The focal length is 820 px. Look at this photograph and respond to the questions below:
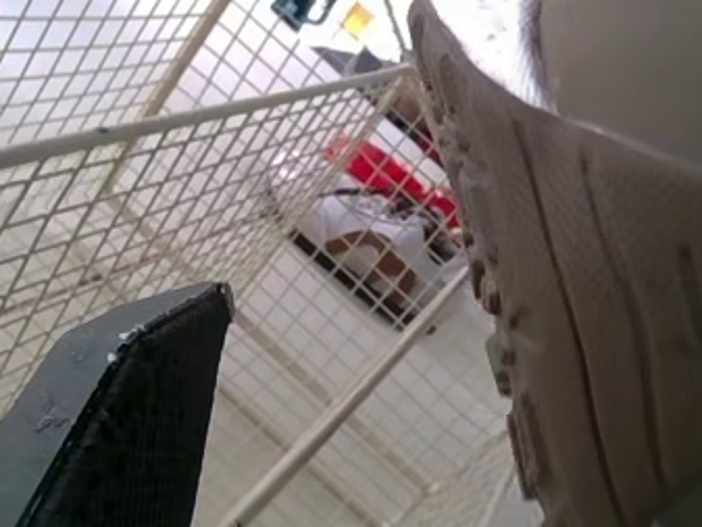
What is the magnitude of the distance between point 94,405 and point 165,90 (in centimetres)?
31.7

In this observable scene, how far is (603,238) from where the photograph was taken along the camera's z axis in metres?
0.070

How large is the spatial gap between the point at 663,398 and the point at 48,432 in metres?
0.050

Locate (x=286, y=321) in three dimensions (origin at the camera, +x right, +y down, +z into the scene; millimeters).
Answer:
(-36, 33, 477)

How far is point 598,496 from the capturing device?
7.3cm

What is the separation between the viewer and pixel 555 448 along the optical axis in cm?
7.5

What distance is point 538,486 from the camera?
80 millimetres

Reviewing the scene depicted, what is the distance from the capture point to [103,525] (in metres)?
0.070

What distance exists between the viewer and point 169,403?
0.083 meters

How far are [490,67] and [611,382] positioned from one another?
33 millimetres

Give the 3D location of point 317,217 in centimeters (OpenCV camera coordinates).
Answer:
(-2.0, -2.9, 52.8)

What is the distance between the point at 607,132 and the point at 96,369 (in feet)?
0.161

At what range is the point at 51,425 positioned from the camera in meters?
0.068

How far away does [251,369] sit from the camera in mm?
426

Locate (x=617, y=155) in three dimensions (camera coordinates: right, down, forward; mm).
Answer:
(23, -9, 69)

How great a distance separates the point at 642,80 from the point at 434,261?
0.449m

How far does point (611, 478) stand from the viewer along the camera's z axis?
0.234 feet
